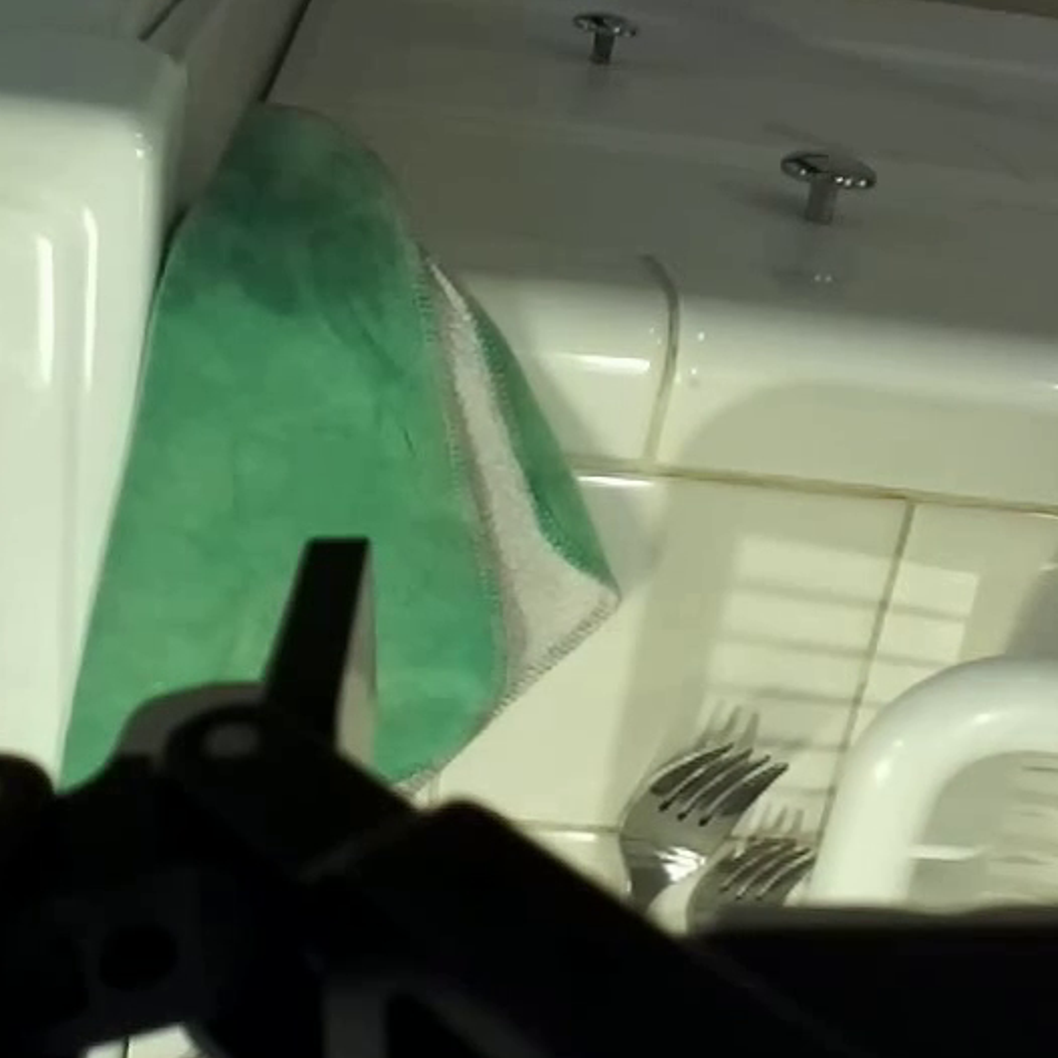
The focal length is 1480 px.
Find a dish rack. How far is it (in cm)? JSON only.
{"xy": [950, 837], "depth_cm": 27.6}
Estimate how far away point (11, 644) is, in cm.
38.3
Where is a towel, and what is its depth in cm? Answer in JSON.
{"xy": [334, 415], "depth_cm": 34.3}
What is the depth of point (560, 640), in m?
0.38
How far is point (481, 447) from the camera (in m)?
0.36
